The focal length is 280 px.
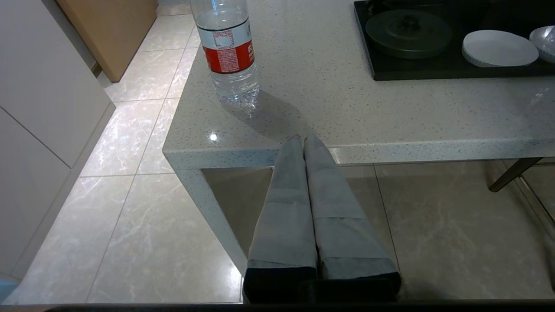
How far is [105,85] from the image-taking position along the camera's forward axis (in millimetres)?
2130

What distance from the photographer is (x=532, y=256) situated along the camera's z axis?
109.3 centimetres

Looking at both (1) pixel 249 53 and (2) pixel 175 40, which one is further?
(2) pixel 175 40

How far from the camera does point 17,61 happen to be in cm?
123.9

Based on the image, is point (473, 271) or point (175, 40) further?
point (175, 40)

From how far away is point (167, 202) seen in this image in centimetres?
141.9

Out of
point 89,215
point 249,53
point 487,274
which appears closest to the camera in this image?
point 249,53

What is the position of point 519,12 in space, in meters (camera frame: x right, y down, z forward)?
(0.383, -0.234, 0.443)

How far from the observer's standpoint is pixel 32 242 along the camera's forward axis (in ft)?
4.170

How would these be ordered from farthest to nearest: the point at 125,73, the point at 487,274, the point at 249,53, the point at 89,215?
the point at 125,73 → the point at 89,215 → the point at 487,274 → the point at 249,53

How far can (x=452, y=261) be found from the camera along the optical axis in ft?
3.634

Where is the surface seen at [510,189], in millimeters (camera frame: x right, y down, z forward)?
(1071, 135, 1279)

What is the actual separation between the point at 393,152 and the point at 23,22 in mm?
1724

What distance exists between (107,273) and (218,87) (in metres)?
1.218

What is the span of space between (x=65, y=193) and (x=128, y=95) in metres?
0.861

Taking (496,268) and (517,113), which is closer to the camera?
(517,113)

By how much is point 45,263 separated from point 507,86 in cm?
174.2

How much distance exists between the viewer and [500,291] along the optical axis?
1.029m

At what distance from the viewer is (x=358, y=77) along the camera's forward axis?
44.2 cm

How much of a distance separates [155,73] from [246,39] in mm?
2134

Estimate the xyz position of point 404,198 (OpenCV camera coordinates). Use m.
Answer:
(0.586, 0.181, 1.300)

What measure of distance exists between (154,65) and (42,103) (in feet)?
3.415

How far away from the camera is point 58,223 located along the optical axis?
139.2 cm
